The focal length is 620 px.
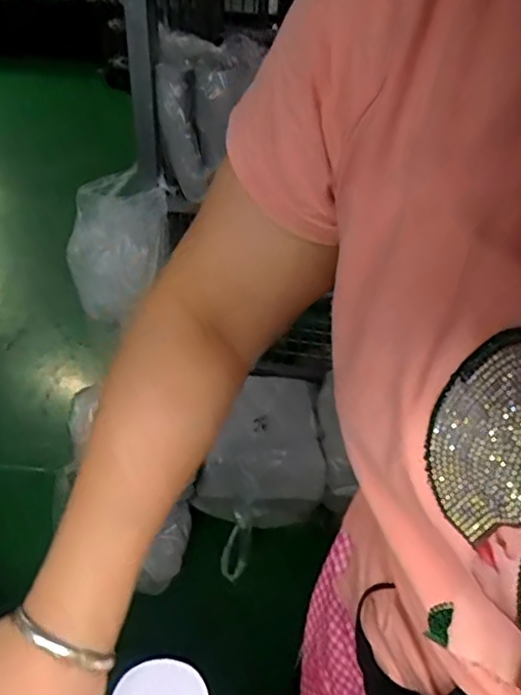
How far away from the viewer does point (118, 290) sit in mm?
1200

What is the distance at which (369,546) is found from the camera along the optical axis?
1.353ft

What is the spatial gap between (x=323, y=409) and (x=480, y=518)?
1.06 m

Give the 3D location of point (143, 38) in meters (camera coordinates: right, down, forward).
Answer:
(-0.194, -0.509, 1.002)

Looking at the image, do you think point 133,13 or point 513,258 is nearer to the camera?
point 513,258

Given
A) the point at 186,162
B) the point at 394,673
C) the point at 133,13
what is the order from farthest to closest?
the point at 186,162 > the point at 133,13 > the point at 394,673

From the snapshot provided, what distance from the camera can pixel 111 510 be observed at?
12.45 inches

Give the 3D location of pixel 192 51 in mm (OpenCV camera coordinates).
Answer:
(-128, -554, 1138)

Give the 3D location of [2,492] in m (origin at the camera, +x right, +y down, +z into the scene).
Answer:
(-0.593, 0.332, 1.435)

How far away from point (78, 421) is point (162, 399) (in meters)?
0.99

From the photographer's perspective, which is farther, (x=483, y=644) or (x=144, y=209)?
(x=144, y=209)

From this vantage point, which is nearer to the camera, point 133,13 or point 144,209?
point 133,13

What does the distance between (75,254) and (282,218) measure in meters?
1.00

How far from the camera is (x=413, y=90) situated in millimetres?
205

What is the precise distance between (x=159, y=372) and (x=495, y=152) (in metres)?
0.20

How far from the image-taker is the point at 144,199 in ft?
3.88

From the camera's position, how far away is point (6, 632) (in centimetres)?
31.0

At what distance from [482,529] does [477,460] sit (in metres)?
0.03

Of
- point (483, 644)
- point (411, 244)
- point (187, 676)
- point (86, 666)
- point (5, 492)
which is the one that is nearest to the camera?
point (411, 244)

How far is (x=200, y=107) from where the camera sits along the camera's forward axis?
3.260ft

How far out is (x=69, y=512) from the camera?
1.033 ft

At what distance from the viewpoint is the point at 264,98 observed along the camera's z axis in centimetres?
26.5

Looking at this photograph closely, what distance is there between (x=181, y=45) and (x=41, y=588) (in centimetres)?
104.5
